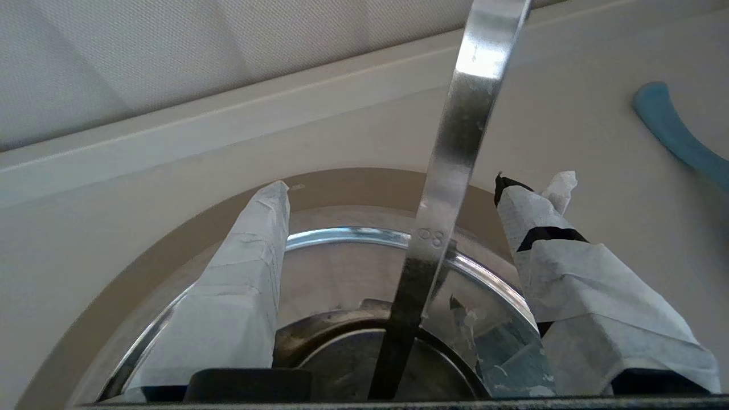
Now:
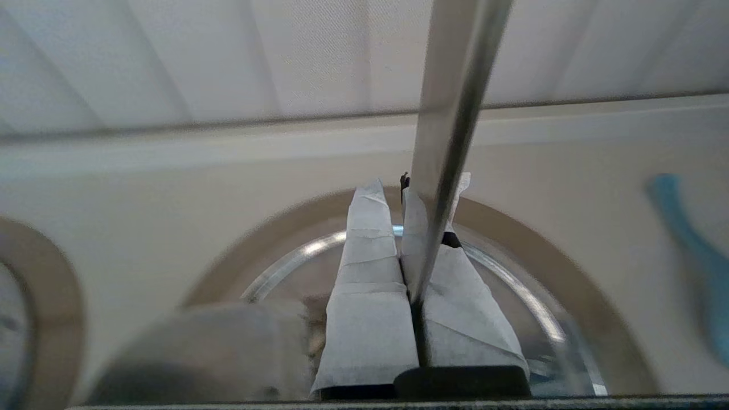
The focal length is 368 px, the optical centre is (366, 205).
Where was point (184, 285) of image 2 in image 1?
[21, 383]
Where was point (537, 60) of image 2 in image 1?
out of view
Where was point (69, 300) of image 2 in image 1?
out of view
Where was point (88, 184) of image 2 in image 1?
out of view
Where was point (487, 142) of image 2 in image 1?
[416, 84]
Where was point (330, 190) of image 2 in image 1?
[218, 195]
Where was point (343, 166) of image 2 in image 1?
[231, 158]
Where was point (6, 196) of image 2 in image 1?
out of view
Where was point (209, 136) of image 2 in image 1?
[29, 158]
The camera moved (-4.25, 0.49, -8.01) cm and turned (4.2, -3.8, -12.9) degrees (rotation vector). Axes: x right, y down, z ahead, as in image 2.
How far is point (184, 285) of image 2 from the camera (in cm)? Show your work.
Same point in image 1: (21, 383)
Lens distortion: small
Without the rotation = (21, 383) rotated by (-4.2, 3.8, 12.9) degrees = (23, 327)
Parallax in x = 23 − 184 = -161 px
Pixels from centre = 23 − 366 = -343 px
Depth = (focal length × move right − pixels from centre × move ahead) / parallax = (368 × (-4.25) − (-343) × (-8.01)) / (-161) = (-1564 − 2747.43) / (-161) = -4311.43 / (-161) = 26.8 cm
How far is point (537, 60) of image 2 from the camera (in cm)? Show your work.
Same point in image 1: out of view, so can't triangulate
Estimated depth ≈ 29.2 cm
